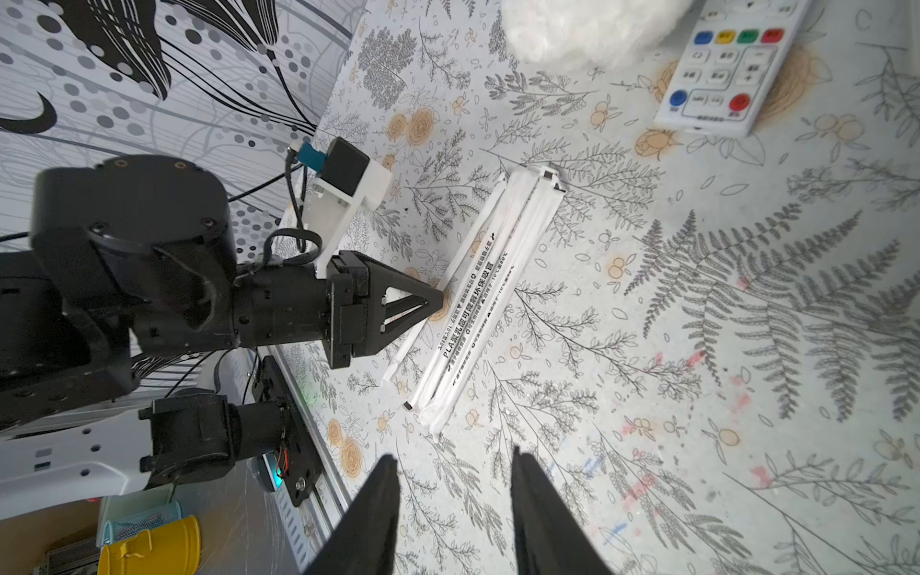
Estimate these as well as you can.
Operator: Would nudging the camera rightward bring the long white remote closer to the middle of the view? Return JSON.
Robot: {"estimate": "yes"}
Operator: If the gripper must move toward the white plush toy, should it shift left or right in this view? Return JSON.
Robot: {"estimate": "right"}
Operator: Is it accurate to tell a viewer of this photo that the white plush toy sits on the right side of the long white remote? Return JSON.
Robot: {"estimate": "no"}
